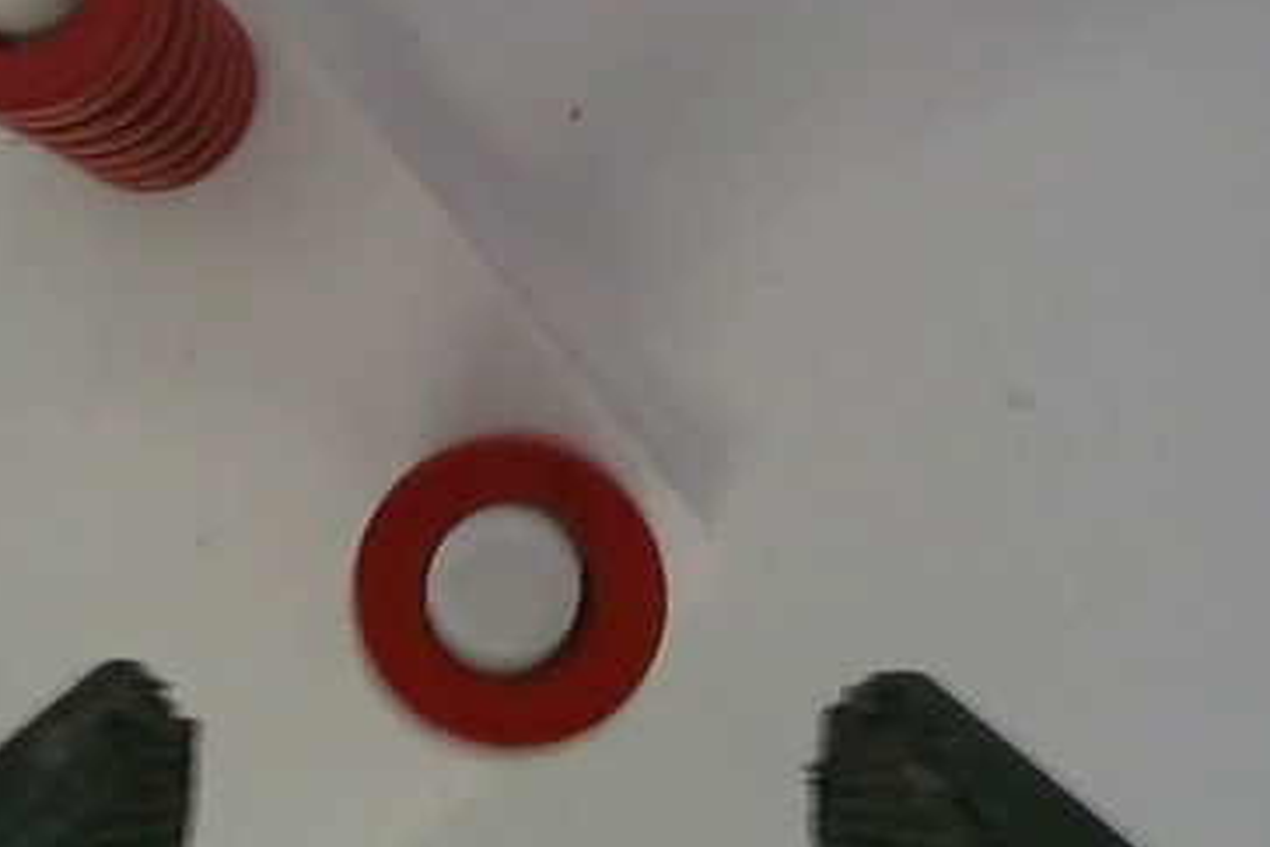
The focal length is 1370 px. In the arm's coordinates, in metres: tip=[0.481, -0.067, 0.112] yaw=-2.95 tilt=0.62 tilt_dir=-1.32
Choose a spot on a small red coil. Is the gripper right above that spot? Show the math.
Small red coil: pixel (138, 89)
Where the gripper would land: (503, 683)
Error right in the picture ≈ -0.040 m
Error up in the picture ≈ 0.062 m
Picture right, in the arm's axes = (cos(yaw), sin(yaw)) = (cos(-2.95), sin(-2.95)) = (-0.982, -0.190)
Picture up, in the arm's axes = (-sin(yaw), cos(yaw)) = (0.190, -0.982)
Move = error right · picture right + error up · picture up = -0.040 · (-0.982, -0.190) + 0.062 · (0.190, -0.982) = (0.051, -0.053) m
Goal = tip + move = (0.481, -0.067) + (0.051, -0.053) = (0.532, -0.120) m
Distance to move = √(0.051² + (-0.053)²) = 0.074 m
Lined up (within 0.02 m)? 0.074 ≥ 0.02, so no
